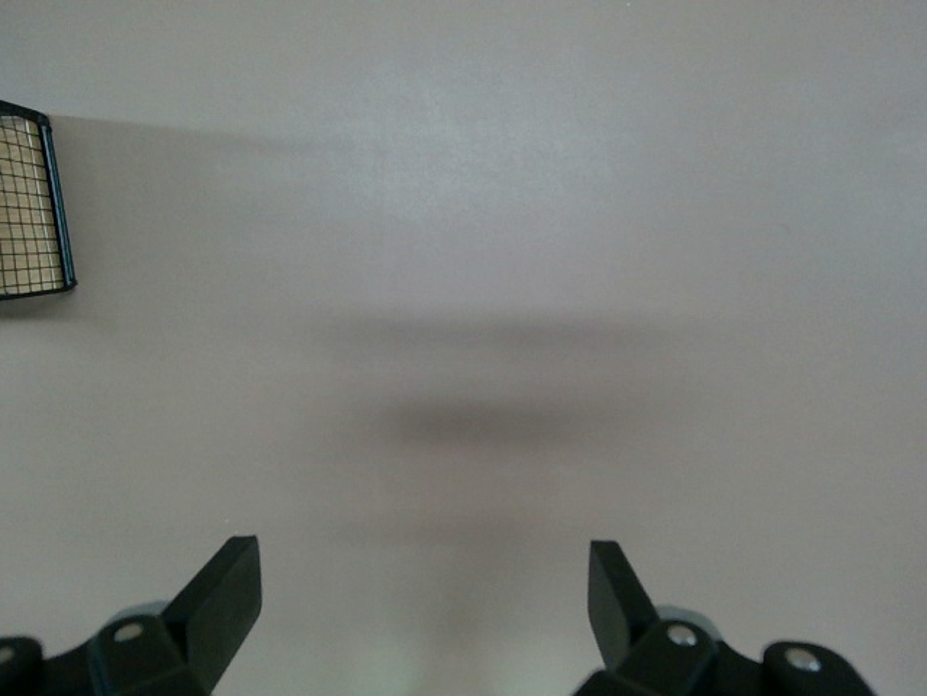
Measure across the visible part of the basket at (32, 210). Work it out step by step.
Physical span ≈ 16.0 cm
Opposite edges: (38, 112), (38, 295)
Span in the image = 295 - 112 = 183 px
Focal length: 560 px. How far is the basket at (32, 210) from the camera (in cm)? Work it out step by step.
Distance from the camera = focal length * physical span / span in the image = 560 * 16.0 / 183 = 49.0 cm
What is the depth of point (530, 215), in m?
0.511
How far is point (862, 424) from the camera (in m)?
0.546
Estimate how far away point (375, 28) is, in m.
0.480
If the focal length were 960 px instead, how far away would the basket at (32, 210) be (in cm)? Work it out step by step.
Distance from the camera = focal length * physical span / span in the image = 960 * 16.0 / 183 = 83.9 cm
